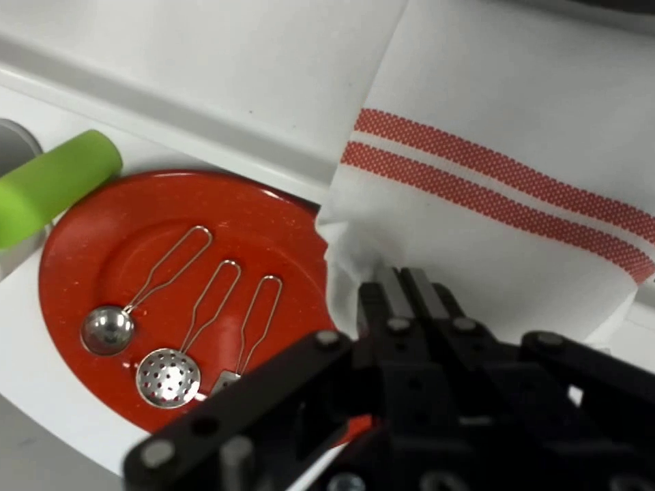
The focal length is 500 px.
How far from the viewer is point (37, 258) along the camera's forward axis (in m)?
0.347

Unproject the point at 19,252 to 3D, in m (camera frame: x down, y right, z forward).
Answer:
(0.005, -0.192, 0.304)

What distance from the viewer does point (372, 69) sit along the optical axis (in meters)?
0.252

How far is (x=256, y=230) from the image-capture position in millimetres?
297

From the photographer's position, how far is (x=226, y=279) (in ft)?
1.074

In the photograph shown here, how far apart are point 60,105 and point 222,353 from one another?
0.638 feet

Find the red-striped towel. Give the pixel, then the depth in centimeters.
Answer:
[503,163], 18.2 centimeters

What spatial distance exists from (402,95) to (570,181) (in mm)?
67

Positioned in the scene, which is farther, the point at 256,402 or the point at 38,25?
the point at 38,25

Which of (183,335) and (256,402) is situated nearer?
(256,402)

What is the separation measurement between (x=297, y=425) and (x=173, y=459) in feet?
0.112

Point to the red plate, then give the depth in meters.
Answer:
(169, 309), 0.345 meters

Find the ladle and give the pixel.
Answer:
(107, 331)

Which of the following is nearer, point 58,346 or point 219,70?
point 219,70

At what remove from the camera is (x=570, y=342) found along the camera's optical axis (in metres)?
0.123

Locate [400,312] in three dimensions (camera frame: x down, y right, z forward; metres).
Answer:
(0.019, 0.020, 0.139)

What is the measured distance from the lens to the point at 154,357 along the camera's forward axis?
364 millimetres

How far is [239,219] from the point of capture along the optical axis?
11.51 inches

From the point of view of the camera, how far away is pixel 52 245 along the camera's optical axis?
0.312m

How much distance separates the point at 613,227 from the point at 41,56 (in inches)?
11.11
